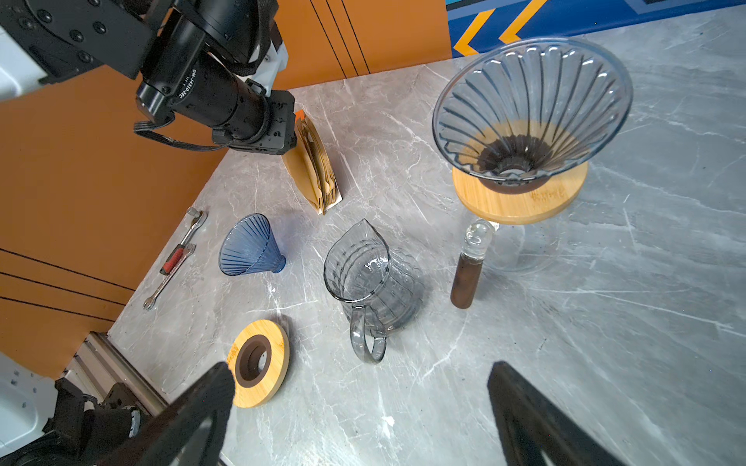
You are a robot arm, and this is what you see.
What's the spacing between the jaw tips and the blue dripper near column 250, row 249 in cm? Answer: 38.1
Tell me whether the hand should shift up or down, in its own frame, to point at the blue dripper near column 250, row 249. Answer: down
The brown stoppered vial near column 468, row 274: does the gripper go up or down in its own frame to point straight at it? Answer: down
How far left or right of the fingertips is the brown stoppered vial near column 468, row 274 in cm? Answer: right 9.9
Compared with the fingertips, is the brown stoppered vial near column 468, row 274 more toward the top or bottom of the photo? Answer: top
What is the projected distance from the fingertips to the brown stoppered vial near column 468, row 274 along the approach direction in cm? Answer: 13.3
